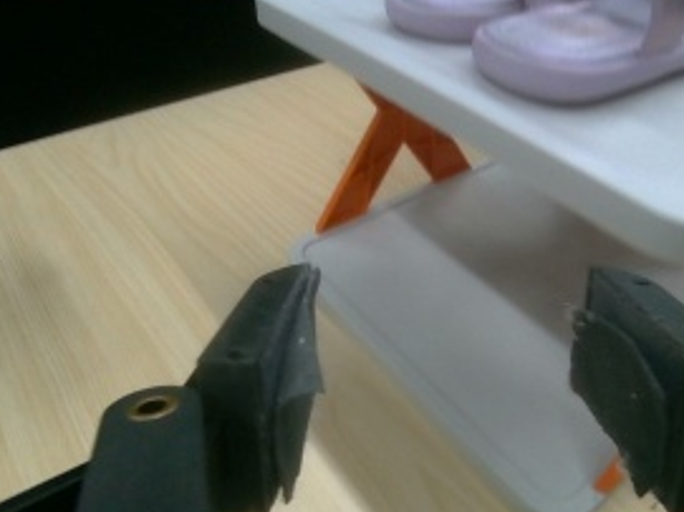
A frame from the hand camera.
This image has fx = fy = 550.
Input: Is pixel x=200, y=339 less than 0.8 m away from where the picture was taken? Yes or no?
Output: Yes
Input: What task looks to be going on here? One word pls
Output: Tidying
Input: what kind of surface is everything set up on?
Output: It's all on a light wood-grain tabletop.
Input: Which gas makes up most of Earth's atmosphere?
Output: Nitrogen
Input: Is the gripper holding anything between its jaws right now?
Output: No, the jaws are open and empty.
